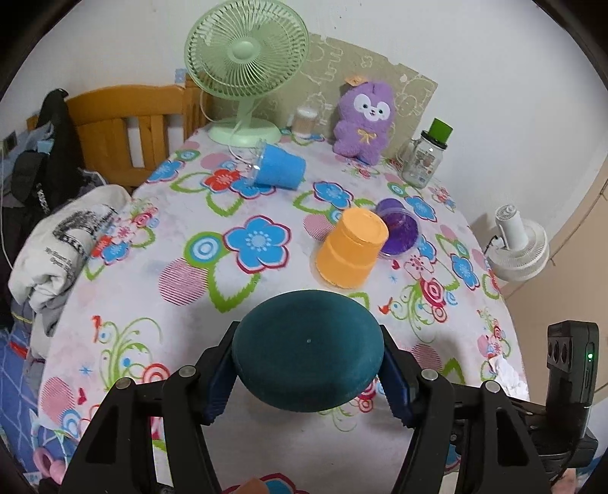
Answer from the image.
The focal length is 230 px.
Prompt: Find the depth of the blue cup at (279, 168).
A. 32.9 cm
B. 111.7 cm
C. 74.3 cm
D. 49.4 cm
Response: A

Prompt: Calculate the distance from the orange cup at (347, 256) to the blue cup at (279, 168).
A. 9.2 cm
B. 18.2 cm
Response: B

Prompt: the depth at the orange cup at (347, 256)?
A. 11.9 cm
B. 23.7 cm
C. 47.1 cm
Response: B

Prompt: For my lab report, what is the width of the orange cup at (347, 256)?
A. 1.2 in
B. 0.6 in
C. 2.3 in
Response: C

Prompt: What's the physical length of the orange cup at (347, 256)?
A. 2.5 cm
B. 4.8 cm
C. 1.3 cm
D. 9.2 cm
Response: D

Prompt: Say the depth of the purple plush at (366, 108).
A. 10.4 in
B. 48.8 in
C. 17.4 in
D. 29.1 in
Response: C

